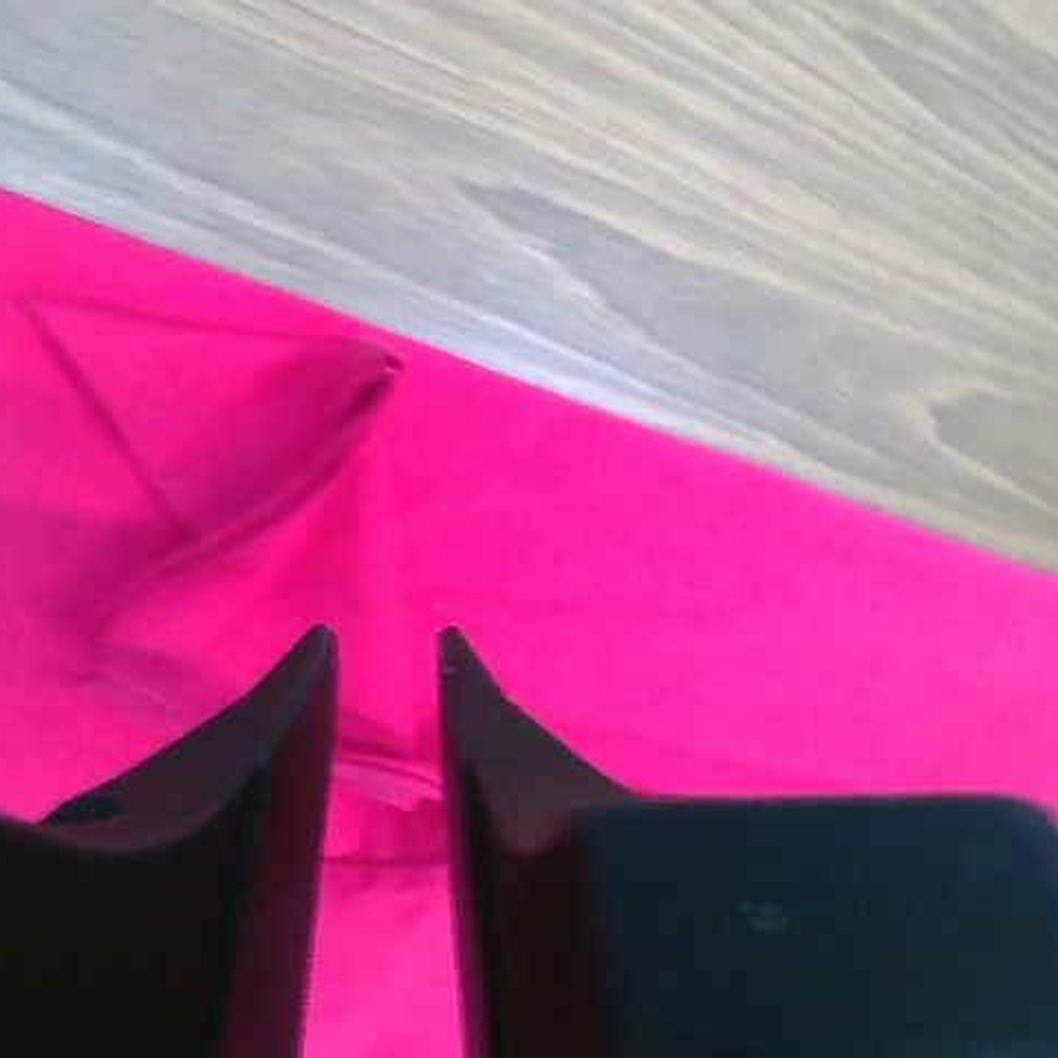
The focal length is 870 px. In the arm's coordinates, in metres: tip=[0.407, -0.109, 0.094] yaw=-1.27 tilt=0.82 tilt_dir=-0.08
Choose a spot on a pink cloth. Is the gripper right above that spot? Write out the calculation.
Pink cloth: at (47, 472)
Going straight down, the gripper lands at: (281, 564)
Error right in the image ≈ -0.054 m
Error up in the image ≈ 0.026 m
Image right, in the arm's axes = (cos(yaw), sin(yaw)) = (cos(-1.27), sin(-1.27)) = (0.296, -0.955)
Image up, in the arm's axes = (-sin(yaw), cos(yaw)) = (0.955, 0.296)
Move = error right * image right + error up * image up = -0.054 * (0.296, -0.955) + 0.026 * (0.955, 0.296) = (0.009, 0.059) m
New position = tip + move = (0.407, -0.109) + (0.009, 0.059) = (0.416, -0.050) m
Length of the move = sqrt(0.009^2 + 0.059^2) = 0.060 m
Lined up (within 0.02 m)? 0.060 >= 0.02, so no
